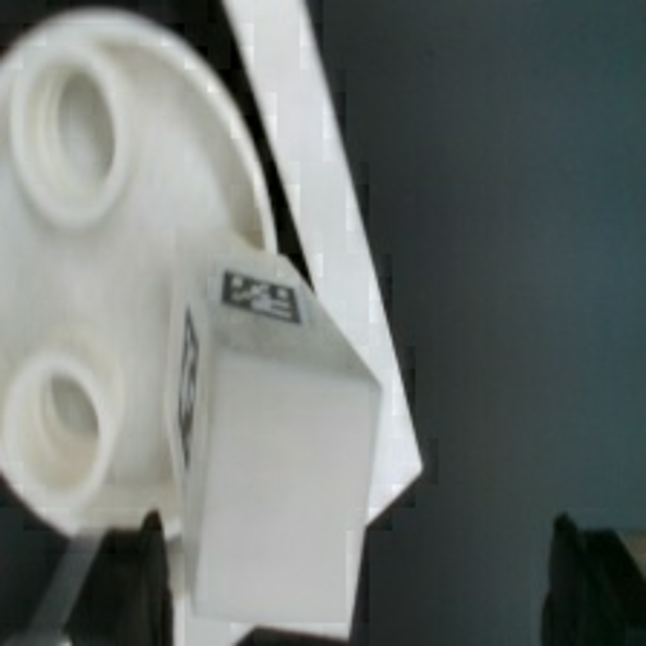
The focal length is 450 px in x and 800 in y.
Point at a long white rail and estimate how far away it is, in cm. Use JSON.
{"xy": [324, 203], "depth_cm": 15.0}
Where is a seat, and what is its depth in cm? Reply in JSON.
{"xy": [87, 275], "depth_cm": 15.9}
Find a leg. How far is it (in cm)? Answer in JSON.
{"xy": [275, 477], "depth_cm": 9.2}
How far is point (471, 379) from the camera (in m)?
0.204
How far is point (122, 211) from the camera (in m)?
0.157
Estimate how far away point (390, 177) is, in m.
0.182
